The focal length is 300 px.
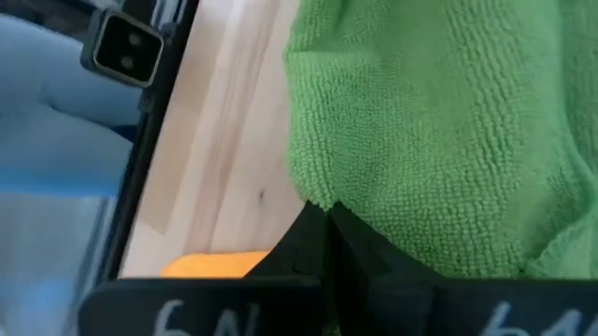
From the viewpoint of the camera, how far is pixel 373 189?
117 millimetres

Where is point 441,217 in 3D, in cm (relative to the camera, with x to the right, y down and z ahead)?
(4.9, 1.7, 10.3)

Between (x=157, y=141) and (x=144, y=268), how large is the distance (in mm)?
100

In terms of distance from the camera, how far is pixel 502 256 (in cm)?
9.6

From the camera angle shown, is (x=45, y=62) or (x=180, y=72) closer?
(x=180, y=72)

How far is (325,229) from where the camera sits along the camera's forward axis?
85 millimetres

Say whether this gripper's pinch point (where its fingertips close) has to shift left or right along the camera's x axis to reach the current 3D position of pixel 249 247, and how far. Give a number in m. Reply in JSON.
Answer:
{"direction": "left", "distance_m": 0.039}

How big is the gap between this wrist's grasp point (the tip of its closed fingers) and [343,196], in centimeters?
1.2

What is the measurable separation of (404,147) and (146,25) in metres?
0.221

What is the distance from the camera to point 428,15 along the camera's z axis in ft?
0.399

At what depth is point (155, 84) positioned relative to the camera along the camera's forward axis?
0.811ft

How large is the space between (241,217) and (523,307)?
16.4cm

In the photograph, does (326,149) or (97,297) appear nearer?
(97,297)

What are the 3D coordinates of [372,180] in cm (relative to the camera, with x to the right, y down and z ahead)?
(2.8, 0.4, 11.8)

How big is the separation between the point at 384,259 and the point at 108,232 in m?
0.270

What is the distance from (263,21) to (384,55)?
0.366ft

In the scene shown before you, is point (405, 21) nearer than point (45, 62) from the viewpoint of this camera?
Yes

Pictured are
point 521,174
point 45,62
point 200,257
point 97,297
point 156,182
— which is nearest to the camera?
point 97,297

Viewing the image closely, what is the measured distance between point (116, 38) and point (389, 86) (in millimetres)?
203

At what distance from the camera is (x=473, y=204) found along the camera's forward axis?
100 millimetres

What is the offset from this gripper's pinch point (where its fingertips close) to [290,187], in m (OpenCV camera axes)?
(-0.015, -0.008, 0.062)

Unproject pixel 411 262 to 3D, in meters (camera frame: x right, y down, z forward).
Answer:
(0.024, 0.020, 0.064)

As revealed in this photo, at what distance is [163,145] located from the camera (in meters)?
0.244

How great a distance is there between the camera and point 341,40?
5.28 inches

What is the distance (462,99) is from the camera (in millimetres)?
110

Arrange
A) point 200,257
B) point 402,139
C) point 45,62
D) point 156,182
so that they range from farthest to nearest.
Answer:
1. point 45,62
2. point 156,182
3. point 200,257
4. point 402,139

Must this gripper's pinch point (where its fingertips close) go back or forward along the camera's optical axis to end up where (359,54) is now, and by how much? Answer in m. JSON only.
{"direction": "forward", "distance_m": 0.021}
